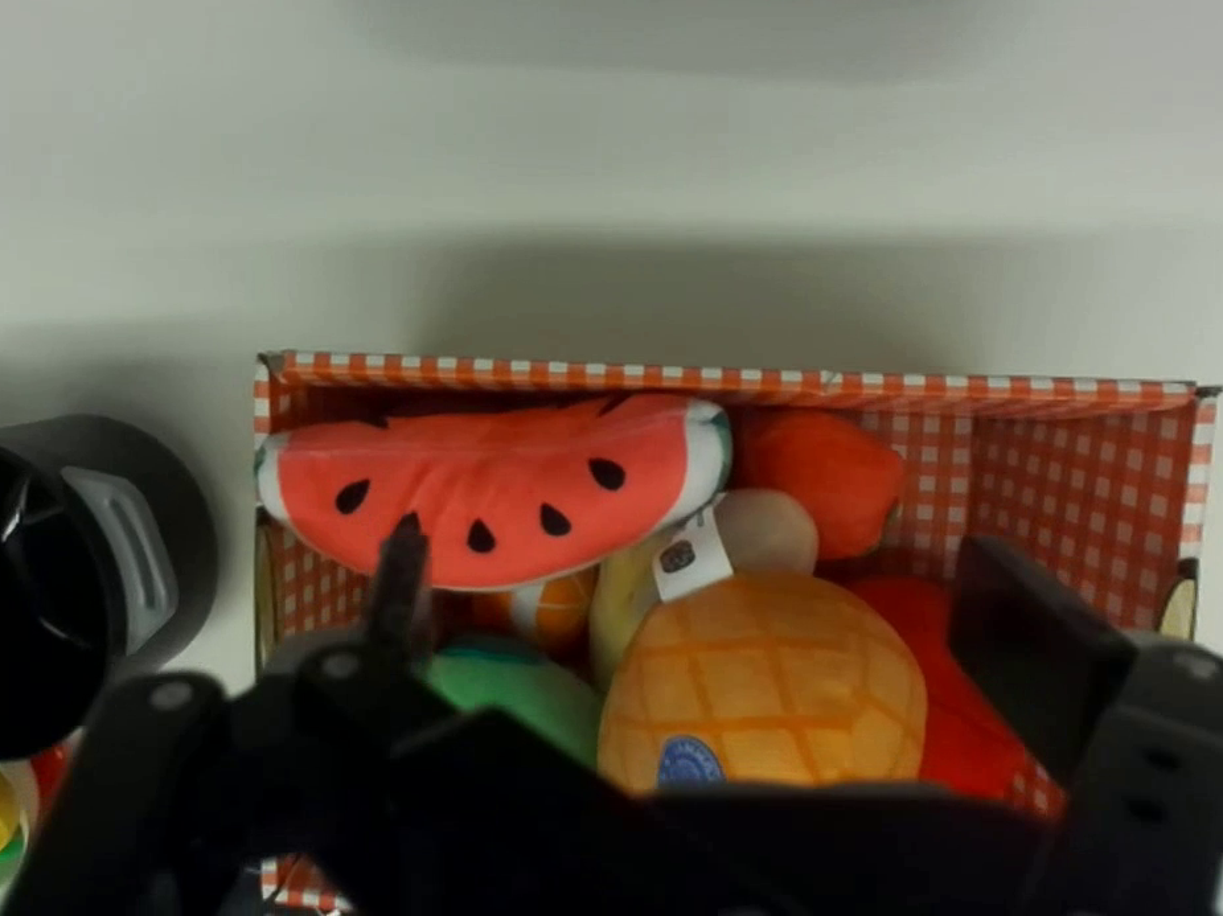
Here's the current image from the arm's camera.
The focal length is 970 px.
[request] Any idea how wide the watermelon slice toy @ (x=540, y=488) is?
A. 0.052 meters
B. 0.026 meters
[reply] A. 0.052 meters
